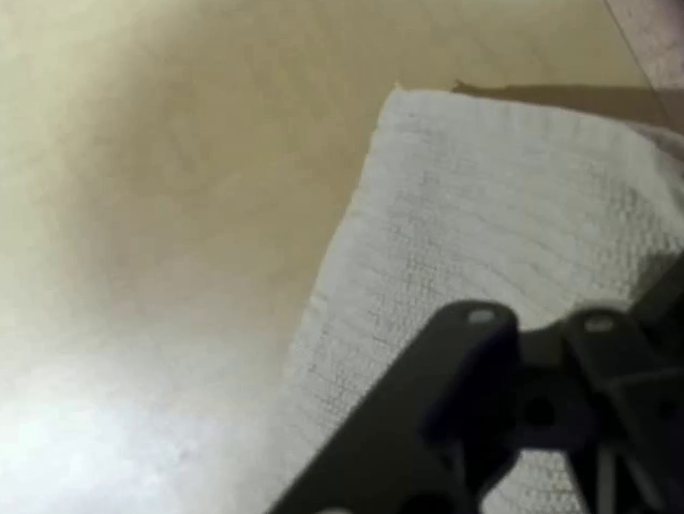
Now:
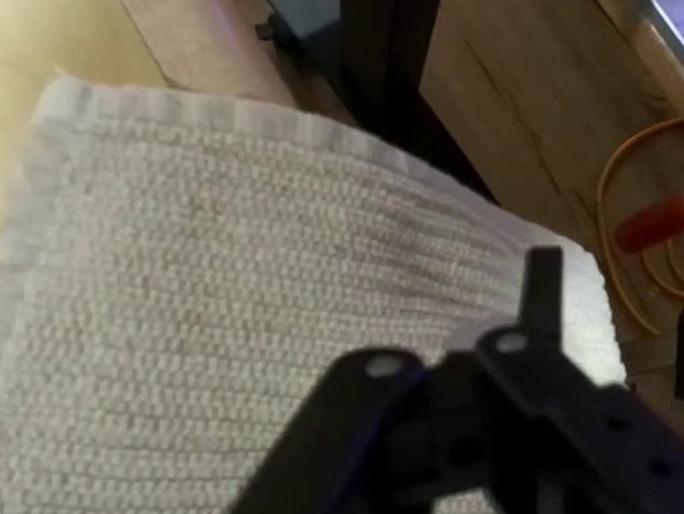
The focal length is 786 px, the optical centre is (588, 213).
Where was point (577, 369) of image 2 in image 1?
on the gripper
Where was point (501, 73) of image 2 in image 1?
out of view
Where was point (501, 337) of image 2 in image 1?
on the gripper
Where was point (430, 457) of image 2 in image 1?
on the gripper
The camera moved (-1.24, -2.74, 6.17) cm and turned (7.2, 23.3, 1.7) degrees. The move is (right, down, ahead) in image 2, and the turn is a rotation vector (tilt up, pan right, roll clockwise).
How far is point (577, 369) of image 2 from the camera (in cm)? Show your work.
Same point in image 1: it moves with the camera, so can't triangulate
Depth by eye ≈ 11.3 cm
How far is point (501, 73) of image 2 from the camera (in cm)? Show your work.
Same point in image 1: out of view, so can't triangulate
Depth by eye ≈ 111.0 cm
